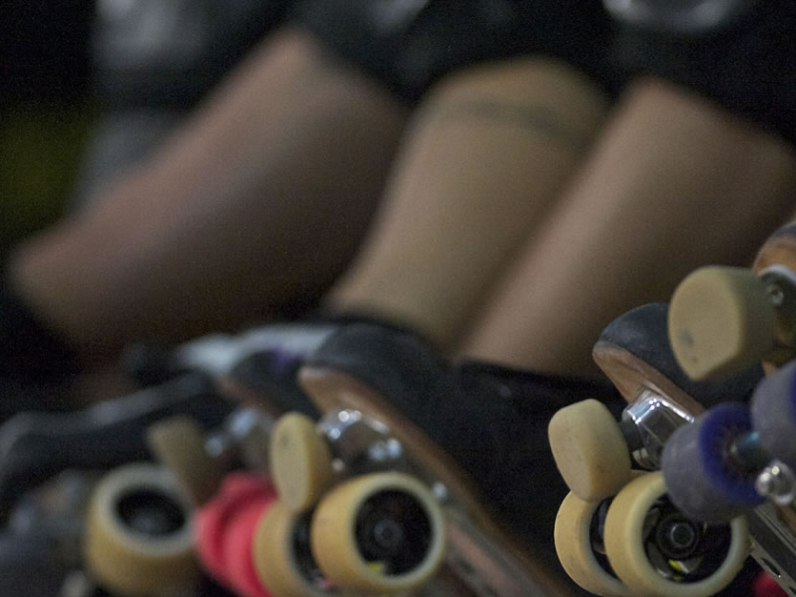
Operator: Which of these is closer to the viewer: the black roller skate boot located at x=495, y=541 or the skate wheel located at x=670, y=545?
Robot: The skate wheel is the nearer one.
Operator: Does the skate wheel located at x=670, y=545 measure less than 0.02 metres from side to side?
Robot: no
Operator: Judging from the image, how far is the skate wheel located at x=670, y=545 from the black roller skate boot located at x=495, y=541? Round it.
Robot: 0.2 metres
